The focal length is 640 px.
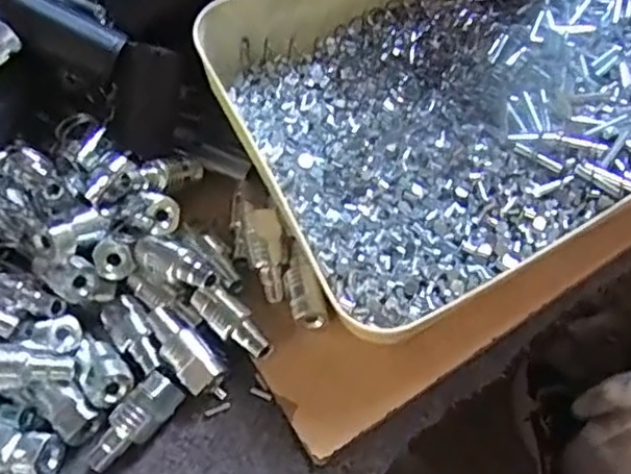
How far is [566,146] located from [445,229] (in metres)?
0.082

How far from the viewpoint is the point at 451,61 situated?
0.376m

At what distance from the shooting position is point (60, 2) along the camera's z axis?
390mm

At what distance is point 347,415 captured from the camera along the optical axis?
32.4 cm

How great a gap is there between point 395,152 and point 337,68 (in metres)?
0.086

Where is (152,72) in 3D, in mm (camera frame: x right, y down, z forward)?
(-91, -95, 392)

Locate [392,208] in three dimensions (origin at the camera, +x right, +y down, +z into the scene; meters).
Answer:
(0.041, -0.015, 0.335)

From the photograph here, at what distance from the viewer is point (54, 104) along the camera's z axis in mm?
435

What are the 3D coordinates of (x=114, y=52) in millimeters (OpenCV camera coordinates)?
(-110, -103, 384)

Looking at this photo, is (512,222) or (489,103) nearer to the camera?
(512,222)

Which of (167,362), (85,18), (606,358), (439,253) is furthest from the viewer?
(606,358)

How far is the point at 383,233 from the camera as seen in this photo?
1.064 ft

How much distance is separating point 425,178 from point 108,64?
19.1 centimetres

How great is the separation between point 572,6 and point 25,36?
34.1cm

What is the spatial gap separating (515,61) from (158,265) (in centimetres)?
23.2

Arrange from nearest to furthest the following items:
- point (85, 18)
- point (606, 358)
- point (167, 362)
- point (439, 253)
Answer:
point (439, 253), point (167, 362), point (85, 18), point (606, 358)

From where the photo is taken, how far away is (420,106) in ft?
1.229

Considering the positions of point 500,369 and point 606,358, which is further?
point 606,358

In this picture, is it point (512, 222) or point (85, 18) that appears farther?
point (85, 18)

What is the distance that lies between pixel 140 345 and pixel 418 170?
0.573 feet

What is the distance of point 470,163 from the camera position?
340mm

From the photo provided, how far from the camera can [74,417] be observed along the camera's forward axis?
1.119 feet

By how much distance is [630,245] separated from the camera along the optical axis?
351 mm
